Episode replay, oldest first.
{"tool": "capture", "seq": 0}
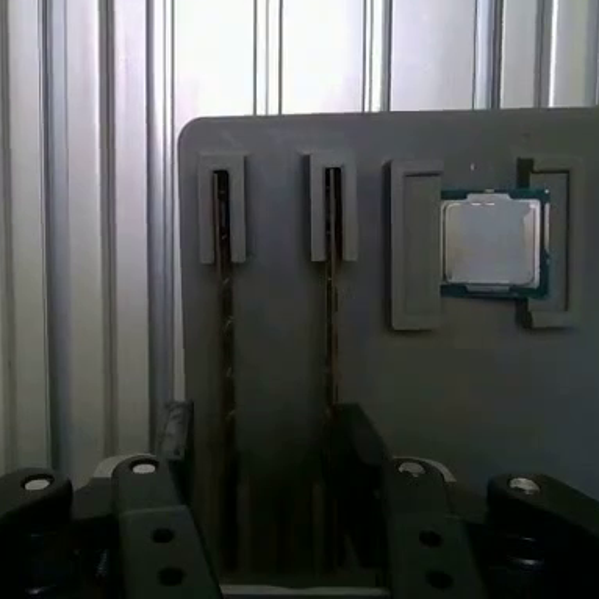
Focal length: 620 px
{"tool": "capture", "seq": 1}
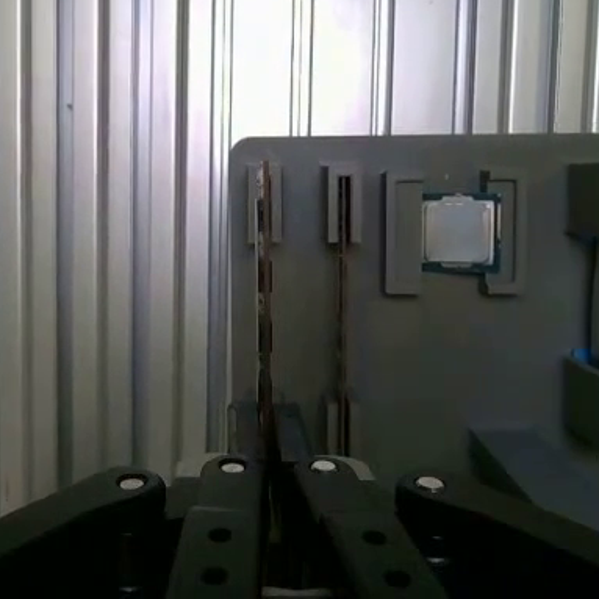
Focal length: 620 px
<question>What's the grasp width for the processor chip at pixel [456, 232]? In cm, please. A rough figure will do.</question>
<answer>3 cm</answer>
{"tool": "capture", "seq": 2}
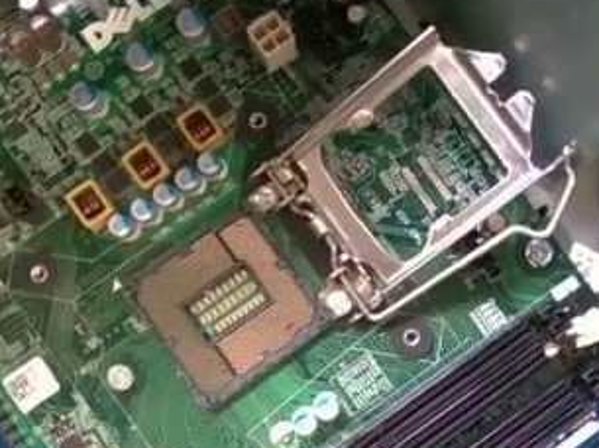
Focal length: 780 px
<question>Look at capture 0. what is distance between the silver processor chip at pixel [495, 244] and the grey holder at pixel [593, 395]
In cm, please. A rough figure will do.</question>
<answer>7 cm</answer>
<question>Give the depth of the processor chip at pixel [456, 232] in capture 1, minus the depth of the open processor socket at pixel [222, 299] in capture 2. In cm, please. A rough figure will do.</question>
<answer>7 cm</answer>
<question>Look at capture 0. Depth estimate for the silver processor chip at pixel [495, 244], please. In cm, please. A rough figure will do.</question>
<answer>21 cm</answer>
